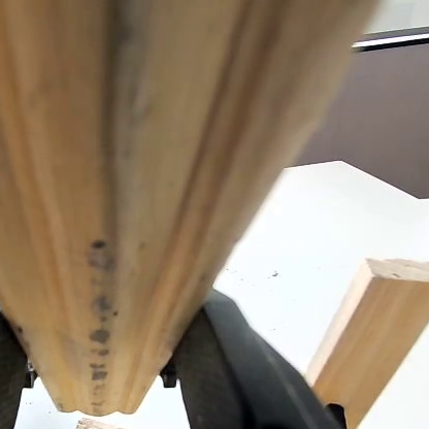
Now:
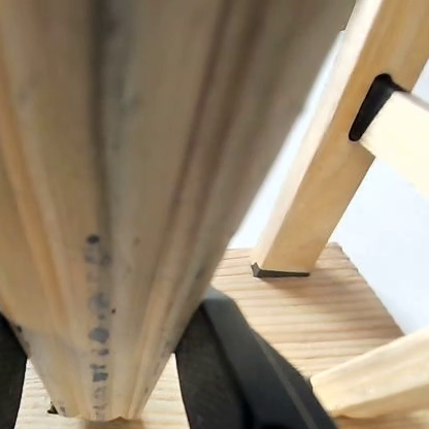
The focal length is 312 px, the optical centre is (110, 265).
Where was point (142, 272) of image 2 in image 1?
moved
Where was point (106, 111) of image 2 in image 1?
moved
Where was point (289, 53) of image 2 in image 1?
on the gripper
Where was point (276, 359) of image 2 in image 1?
on the gripper
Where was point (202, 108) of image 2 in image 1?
on the gripper
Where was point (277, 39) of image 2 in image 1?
on the gripper
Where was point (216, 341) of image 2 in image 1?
on the gripper
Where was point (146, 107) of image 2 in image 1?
moved
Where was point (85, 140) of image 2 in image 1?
moved
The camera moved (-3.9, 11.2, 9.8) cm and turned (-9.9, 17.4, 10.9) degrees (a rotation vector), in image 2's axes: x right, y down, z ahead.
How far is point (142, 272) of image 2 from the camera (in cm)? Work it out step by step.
Same point in image 1: it moved, so can't triangulate
Depth: about 5.8 cm
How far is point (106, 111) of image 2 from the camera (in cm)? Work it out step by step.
Same point in image 1: it moved, so can't triangulate
Depth: about 3.9 cm
